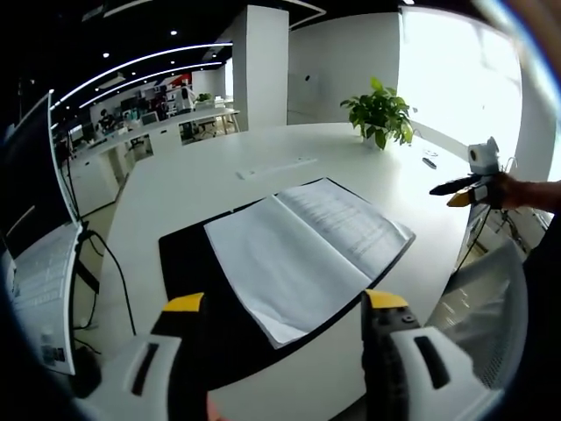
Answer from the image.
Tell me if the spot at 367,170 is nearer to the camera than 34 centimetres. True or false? false
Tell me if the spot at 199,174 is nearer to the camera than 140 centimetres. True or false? true
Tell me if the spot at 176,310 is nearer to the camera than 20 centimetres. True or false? true
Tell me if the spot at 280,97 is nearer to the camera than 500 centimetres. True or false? true
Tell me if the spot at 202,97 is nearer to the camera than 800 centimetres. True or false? true
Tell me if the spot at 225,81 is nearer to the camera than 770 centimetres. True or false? true
